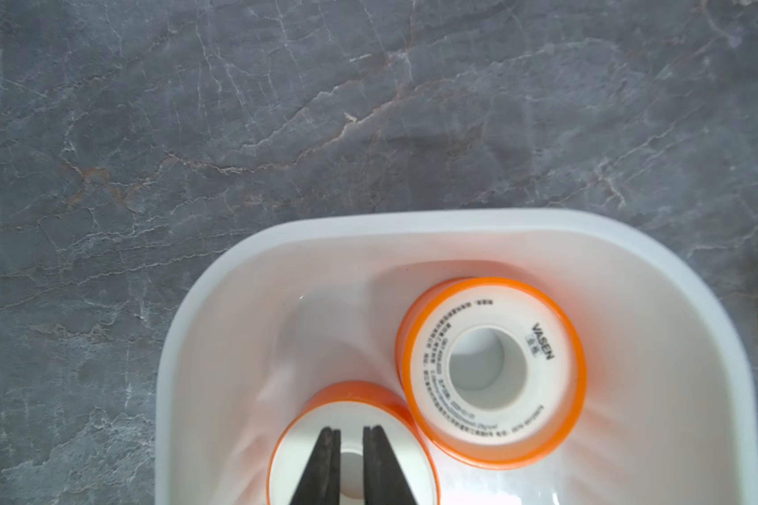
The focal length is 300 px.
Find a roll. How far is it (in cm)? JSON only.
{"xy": [488, 345], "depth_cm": 13.5}
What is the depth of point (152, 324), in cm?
16.2
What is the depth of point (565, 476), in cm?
13.2
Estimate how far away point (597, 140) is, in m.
0.145
